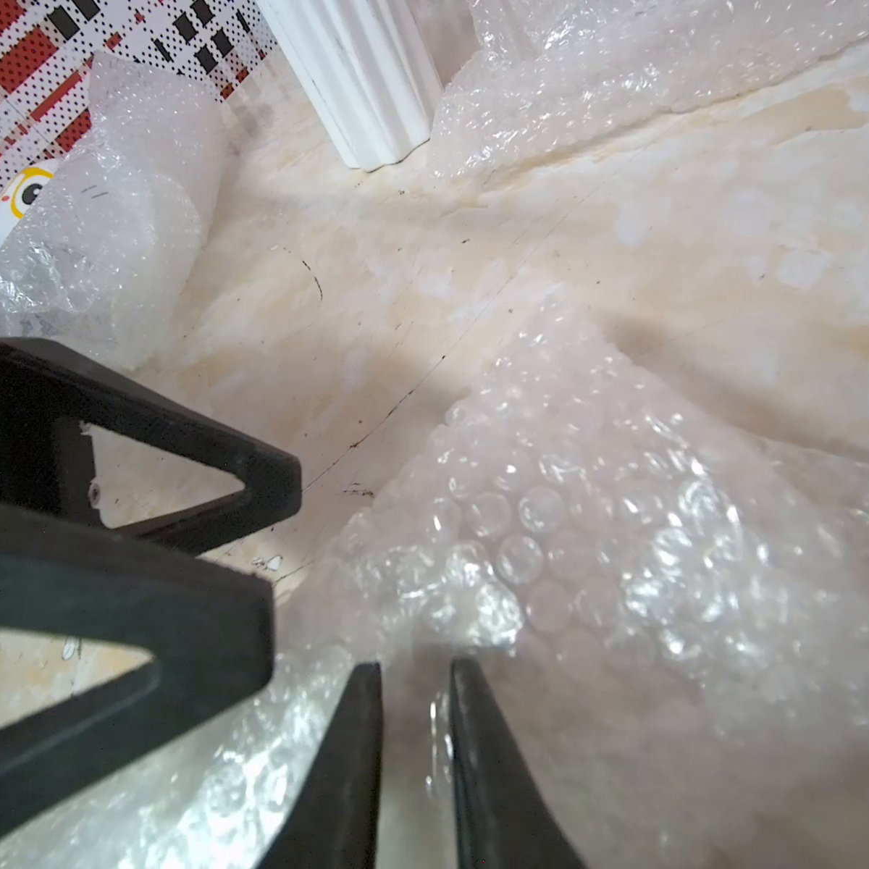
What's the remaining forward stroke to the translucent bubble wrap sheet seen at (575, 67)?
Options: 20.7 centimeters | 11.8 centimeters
20.7 centimeters

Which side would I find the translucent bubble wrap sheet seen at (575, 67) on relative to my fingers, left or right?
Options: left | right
right

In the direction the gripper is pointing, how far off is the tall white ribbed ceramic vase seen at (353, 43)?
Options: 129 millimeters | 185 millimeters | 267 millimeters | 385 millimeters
267 millimeters

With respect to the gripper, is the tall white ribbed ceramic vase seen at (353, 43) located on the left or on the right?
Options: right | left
left

